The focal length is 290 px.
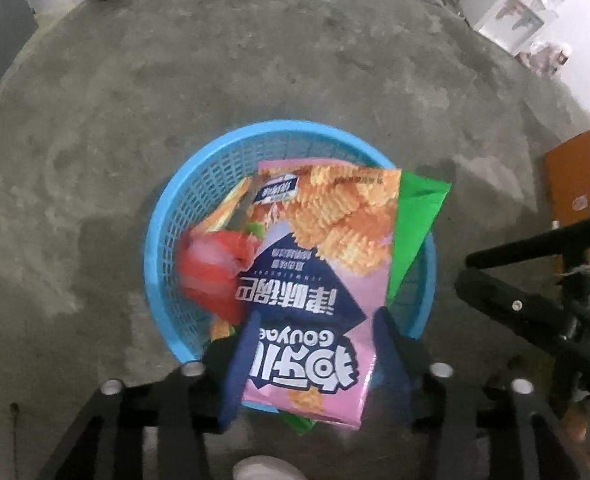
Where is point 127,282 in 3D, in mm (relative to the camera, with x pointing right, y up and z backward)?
(-226, -55, -334)

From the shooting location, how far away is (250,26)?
399 mm

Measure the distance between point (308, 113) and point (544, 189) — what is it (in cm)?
50.7

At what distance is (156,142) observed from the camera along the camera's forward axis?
14.15 inches

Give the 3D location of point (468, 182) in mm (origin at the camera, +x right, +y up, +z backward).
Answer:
(267, 91, -379)

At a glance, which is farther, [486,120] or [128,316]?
[486,120]

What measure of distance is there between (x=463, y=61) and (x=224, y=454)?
0.825 metres

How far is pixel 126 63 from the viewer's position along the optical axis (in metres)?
0.371

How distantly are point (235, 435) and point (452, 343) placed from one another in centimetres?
33.7

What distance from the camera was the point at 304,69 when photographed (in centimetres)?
38.8

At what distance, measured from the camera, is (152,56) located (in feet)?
1.241

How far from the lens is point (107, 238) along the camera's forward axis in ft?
1.106

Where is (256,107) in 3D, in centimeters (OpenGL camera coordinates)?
(-5.7, 18.9, -37.6)

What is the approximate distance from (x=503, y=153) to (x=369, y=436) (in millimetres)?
528

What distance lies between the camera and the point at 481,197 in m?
0.378

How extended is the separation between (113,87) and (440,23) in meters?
0.691

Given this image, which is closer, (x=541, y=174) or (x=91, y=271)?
(x=91, y=271)

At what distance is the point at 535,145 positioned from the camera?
17.06 inches

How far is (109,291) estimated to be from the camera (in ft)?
1.082

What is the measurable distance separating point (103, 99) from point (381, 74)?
46.6 cm

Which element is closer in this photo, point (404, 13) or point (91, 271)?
point (91, 271)
